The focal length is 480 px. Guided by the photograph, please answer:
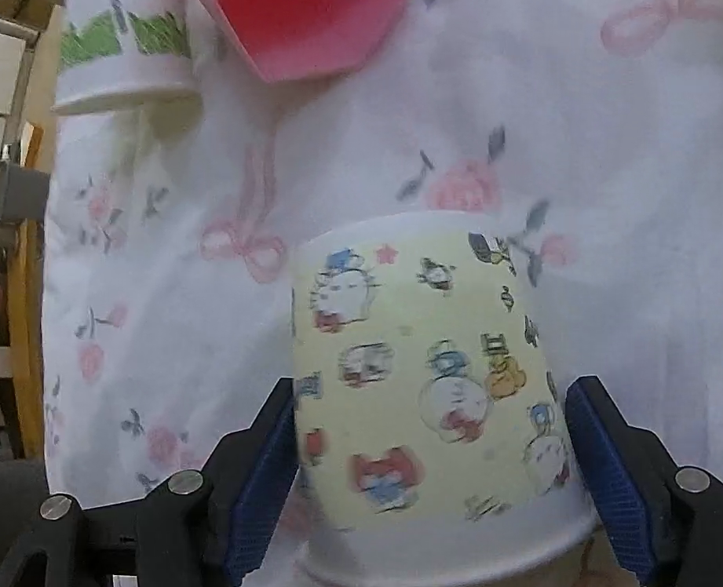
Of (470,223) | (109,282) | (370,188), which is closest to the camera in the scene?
(470,223)

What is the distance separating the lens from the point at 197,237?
189 millimetres

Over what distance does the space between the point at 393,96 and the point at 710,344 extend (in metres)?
0.12

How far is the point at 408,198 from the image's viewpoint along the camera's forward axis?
0.14 meters

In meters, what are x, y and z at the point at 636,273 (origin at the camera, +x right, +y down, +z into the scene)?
(0.069, -0.004, 0.108)

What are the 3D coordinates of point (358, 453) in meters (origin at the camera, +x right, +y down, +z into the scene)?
(-0.001, 0.029, 0.084)

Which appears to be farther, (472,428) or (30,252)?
(30,252)

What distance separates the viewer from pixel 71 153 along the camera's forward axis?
245 mm

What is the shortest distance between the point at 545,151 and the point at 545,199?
0.01m

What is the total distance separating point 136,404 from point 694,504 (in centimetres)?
20.9

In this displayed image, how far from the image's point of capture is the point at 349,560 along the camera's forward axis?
0.08m

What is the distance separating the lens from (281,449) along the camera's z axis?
3.75 inches

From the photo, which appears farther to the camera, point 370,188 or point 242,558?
point 370,188

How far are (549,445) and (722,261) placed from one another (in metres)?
0.07

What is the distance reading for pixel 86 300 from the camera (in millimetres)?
225

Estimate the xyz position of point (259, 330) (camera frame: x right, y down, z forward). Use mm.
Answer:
(-36, 13, 168)

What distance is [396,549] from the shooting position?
76 mm

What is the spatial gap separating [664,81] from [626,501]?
0.11 meters

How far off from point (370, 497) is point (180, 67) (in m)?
0.18

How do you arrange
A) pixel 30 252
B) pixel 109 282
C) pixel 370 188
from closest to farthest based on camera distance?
pixel 370 188 → pixel 109 282 → pixel 30 252

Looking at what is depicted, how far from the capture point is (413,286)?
0.09 m

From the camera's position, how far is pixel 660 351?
0.10 meters

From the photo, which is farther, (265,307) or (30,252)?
(30,252)
